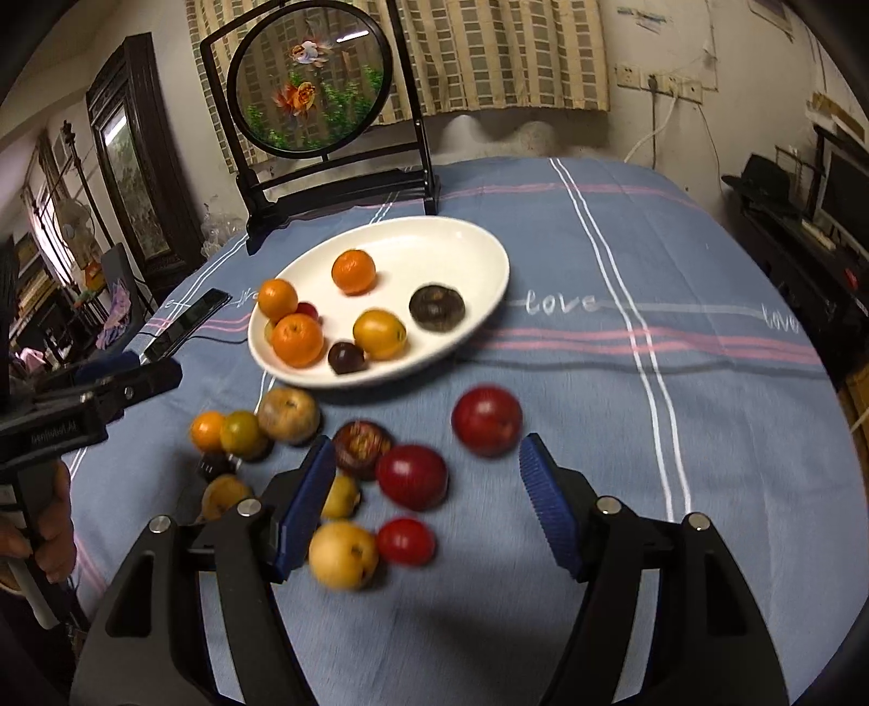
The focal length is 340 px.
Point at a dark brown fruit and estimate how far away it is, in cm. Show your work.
Location: (435, 307)
Edge pixels: (409, 308), (465, 308)
Size in pixels = 465 − 409 = 56 px
Actual size ≈ 4.5 cm
Distance from the camera = focal length × actual size / size in pixels = 340 × 4.5 / 56 = 27.3 cm
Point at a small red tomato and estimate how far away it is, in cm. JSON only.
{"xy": [405, 540], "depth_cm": 14.5}
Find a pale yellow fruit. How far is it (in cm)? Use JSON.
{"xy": [342, 552], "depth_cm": 13.6}
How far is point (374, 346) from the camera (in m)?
0.241
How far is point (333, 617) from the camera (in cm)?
13.4
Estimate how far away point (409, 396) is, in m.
0.237
